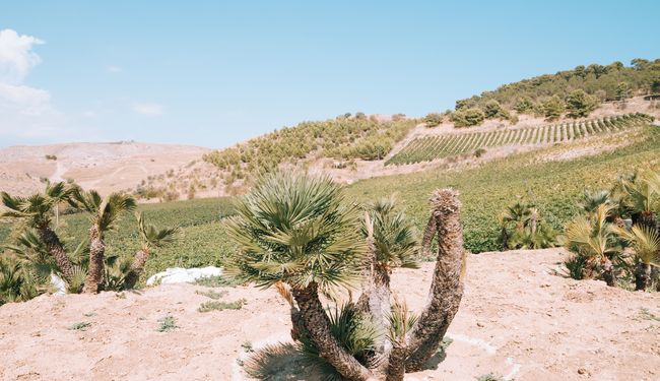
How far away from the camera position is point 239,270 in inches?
166

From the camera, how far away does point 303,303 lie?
4355mm

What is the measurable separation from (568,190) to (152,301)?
26.2 meters

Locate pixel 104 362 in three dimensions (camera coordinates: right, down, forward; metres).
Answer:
(-3.62, 2.75, 6.30)

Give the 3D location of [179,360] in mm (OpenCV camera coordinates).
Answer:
(-2430, 2733, 6340)

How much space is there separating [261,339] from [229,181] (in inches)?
2638

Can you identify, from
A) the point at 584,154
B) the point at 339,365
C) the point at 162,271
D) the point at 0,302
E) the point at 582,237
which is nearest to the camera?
the point at 339,365

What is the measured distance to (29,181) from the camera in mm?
77688

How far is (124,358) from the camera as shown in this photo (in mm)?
6430

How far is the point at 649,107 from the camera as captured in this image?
7125 centimetres

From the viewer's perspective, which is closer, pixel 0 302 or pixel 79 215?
pixel 0 302

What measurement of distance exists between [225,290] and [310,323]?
6.58m

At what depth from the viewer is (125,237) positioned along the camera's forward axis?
107 feet

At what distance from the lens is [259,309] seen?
882cm

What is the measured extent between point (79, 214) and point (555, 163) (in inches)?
2254

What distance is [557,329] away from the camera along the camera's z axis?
6953 millimetres

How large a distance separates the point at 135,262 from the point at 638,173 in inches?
528

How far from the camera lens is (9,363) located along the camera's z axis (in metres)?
6.22

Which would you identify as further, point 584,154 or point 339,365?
point 584,154

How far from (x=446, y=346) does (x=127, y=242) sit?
94.4ft

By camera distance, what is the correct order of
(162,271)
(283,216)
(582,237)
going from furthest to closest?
1. (162,271)
2. (582,237)
3. (283,216)

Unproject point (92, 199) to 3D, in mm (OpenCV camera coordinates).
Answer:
(-5325, 205, 8836)

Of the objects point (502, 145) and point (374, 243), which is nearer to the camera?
point (374, 243)
